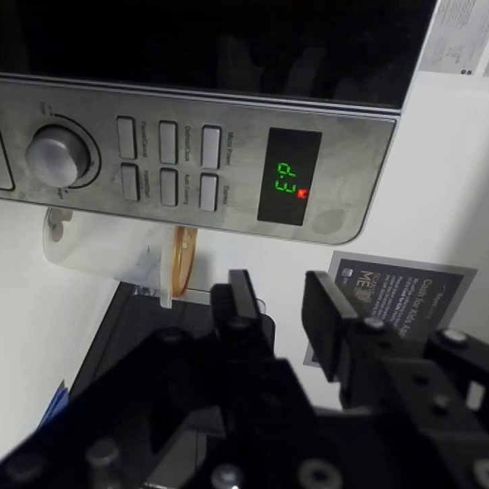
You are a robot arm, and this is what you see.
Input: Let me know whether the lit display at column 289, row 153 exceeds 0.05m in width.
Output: no
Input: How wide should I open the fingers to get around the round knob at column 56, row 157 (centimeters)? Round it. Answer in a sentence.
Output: For the round knob at column 56, row 157, the width is 3cm.
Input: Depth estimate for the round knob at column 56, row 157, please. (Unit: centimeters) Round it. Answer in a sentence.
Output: From the viewpoint of this photo, the round knob at column 56, row 157 is 25cm away.
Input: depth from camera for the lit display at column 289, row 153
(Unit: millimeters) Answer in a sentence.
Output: Relative to the camera, the lit display at column 289, row 153 sits at a depth of 235mm.
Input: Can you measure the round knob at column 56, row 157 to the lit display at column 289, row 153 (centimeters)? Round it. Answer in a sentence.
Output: Measured in 3D, the distance from the round knob at column 56, row 157 to the lit display at column 289, row 153 is 12cm.
